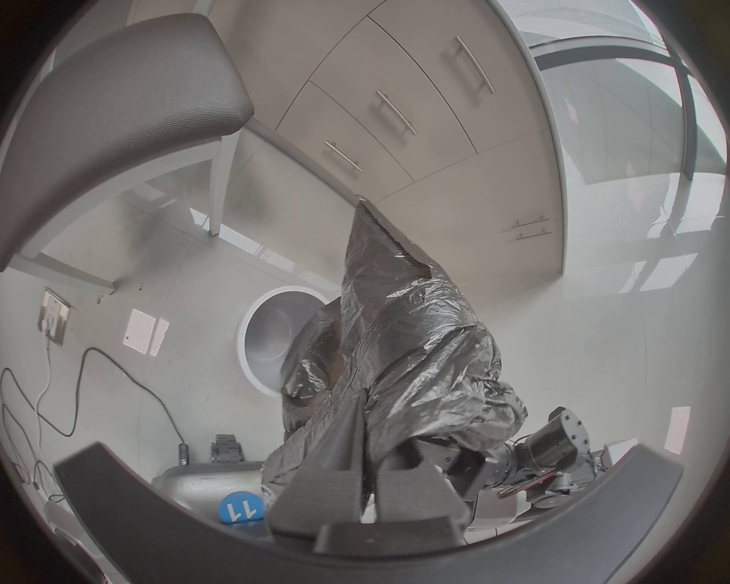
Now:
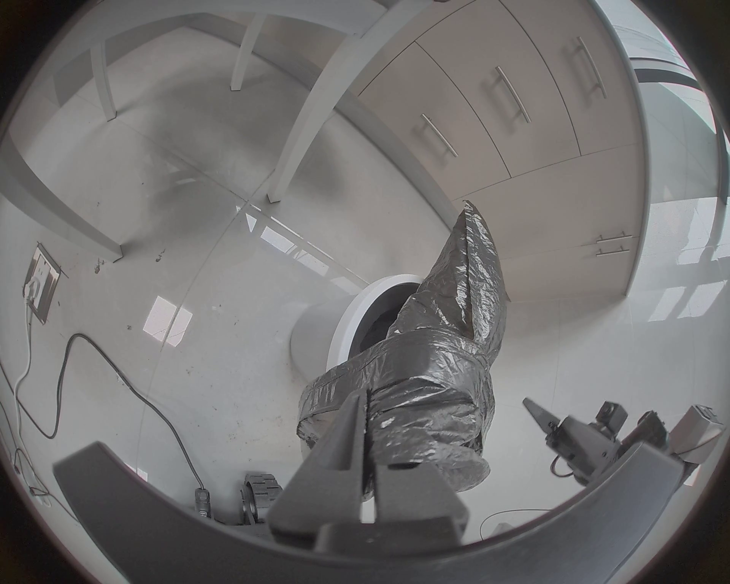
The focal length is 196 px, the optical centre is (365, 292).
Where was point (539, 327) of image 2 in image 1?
[476, 307]
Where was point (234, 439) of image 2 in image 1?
[205, 409]
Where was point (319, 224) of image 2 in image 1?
[251, 245]
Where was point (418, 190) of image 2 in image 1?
[345, 198]
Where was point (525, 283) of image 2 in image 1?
[458, 268]
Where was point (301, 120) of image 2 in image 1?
[212, 192]
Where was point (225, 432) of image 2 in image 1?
[198, 403]
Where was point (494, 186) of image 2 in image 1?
[402, 191]
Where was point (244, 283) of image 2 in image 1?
[200, 297]
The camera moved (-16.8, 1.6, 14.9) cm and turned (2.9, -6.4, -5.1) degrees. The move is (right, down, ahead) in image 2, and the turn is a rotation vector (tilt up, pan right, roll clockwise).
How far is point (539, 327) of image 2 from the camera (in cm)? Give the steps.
In image 1: (476, 307)
Lens distortion: too large to triangulate
Depth ≈ 81.3 cm
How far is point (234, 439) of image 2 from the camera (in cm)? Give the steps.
In image 1: (205, 409)
Lens distortion: too large to triangulate
Depth ≈ 28.6 cm
